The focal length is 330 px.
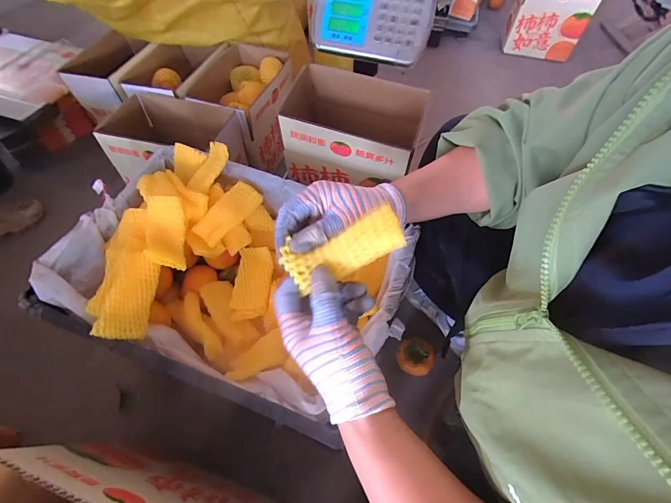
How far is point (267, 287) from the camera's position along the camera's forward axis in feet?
1.76

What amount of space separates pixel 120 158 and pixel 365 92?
0.56 meters

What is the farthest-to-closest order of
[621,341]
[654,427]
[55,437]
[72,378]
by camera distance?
[72,378]
[55,437]
[621,341]
[654,427]

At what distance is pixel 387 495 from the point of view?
0.739ft

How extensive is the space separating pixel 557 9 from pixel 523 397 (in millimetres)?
1690

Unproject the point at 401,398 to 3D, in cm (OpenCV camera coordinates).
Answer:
(13.7, 30.4, 68.5)

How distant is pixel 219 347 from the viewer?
0.49 m

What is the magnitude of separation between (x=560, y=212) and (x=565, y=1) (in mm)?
1623

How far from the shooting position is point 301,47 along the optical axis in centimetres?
110.8

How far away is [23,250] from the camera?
40.46 inches

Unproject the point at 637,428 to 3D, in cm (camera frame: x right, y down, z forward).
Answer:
(12.2, 7.2, 13.4)

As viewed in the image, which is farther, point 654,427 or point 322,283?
point 322,283

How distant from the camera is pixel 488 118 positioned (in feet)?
1.24

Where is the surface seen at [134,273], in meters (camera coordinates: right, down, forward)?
(-0.281, 0.030, 0.464)

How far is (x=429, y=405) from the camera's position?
0.68 m

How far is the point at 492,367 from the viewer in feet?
0.78

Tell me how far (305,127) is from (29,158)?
0.96 m

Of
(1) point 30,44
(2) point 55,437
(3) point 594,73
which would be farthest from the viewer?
(1) point 30,44

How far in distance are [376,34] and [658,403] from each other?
29.89 inches

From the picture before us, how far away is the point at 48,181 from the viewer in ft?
3.43

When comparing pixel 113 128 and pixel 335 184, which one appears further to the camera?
pixel 113 128

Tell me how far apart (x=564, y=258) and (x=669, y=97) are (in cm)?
9.4

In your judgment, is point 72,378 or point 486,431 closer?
point 486,431
